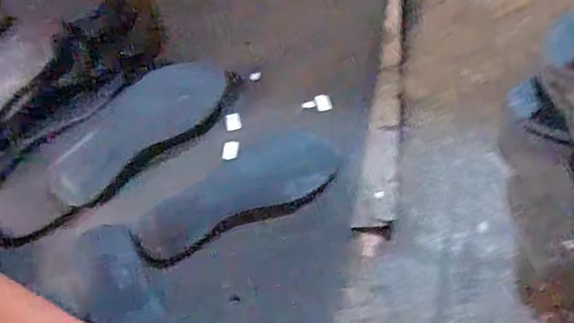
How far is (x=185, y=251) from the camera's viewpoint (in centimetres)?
60.7

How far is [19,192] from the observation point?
0.65 m

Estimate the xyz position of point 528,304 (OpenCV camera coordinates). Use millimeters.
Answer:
(252, 150, 561)

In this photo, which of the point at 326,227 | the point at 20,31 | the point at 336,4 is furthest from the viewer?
the point at 336,4

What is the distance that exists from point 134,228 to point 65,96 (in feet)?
0.65

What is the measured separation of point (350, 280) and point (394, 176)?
13.6 centimetres

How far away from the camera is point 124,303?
570mm

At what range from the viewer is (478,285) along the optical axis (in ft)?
1.90

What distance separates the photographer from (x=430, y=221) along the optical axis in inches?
24.16

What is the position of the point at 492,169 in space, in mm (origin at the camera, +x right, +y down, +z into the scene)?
(245, 10, 640)

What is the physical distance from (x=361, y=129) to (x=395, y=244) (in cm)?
15.3

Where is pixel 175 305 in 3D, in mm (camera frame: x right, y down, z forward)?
(-119, 153, 572)

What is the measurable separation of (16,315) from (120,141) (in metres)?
0.33

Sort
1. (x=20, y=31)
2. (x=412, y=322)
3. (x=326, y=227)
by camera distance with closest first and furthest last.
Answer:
(x=412, y=322) → (x=326, y=227) → (x=20, y=31)

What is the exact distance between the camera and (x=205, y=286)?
23.10 inches

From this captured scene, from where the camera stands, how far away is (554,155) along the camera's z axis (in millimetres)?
605

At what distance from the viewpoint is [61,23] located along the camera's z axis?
692mm

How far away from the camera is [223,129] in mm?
692

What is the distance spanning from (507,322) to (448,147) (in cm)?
21.3

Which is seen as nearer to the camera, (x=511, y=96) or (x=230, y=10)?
(x=511, y=96)

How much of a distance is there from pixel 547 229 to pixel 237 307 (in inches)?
13.90

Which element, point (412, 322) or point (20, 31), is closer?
point (412, 322)
